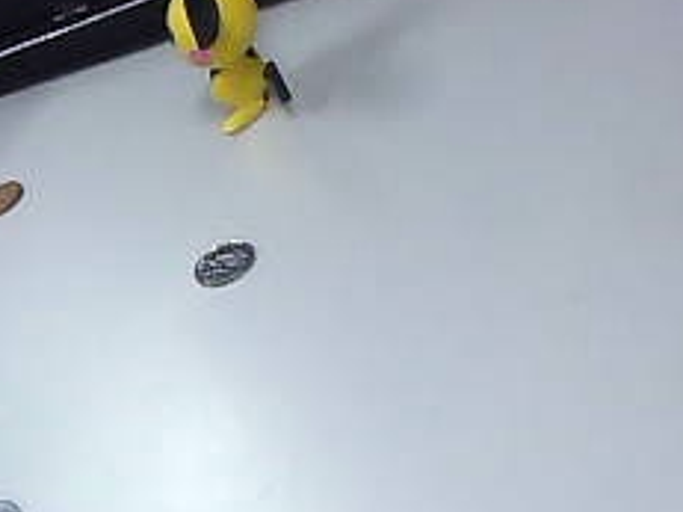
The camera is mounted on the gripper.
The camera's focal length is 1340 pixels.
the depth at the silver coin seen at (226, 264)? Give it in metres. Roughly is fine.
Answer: 0.39
